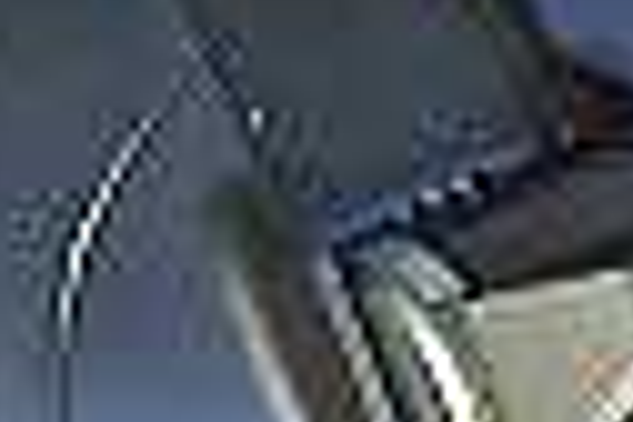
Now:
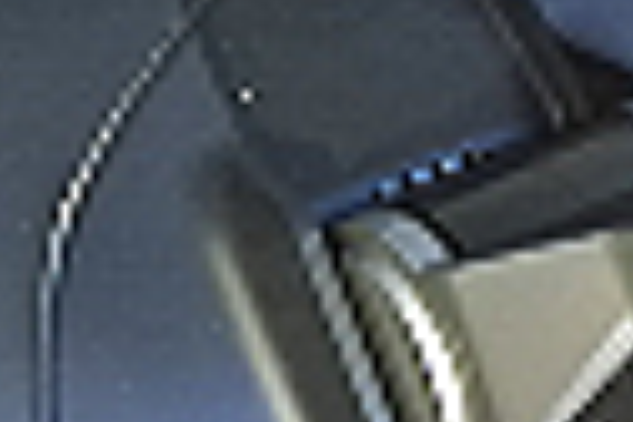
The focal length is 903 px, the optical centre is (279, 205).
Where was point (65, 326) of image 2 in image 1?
[81, 359]
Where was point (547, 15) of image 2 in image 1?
[557, 35]
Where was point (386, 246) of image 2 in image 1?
[399, 276]
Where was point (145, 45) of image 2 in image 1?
[159, 74]
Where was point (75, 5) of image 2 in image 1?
[87, 31]
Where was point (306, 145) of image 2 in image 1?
[318, 170]
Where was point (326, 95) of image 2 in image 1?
[338, 118]
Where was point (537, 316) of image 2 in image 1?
[557, 357]
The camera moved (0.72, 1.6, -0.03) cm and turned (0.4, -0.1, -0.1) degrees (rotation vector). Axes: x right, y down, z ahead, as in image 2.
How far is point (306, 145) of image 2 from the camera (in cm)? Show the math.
In image 1: (318, 170)
Lens distortion: small
Corrected for the turn = (318, 170) rotated by (-0.4, 0.1, 0.1) degrees = (320, 176)
Shift in y = 176 − 145 = 31 px
Pixels from centre = 176 − 205 = -29 px
Depth = (focal length × move down − pixels from centre × move ahead) ÷ shift = (903 × 1.6 − (-29) × (-0.03)) ÷ 31 = (1444.8 − 0.87) ÷ 31 = 1443.93 ÷ 31 = 46.6 cm
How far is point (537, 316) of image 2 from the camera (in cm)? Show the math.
In image 1: (557, 357)
Lens distortion: small
Corrected for the turn = (557, 357) rotated by (-0.4, 0.1, 0.1) degrees = (559, 364)
Shift in y = 364 − 316 = 48 px
Pixels from centre = 364 − 205 = 159 px
Depth = (focal length × move down − pixels from centre × move ahead) ÷ shift = (903 × 1.6 − 159 × (-0.03)) ÷ 48 = (1444.8 − (-4.77)) ÷ 48 = 1449.57 ÷ 48 = 30.2 cm
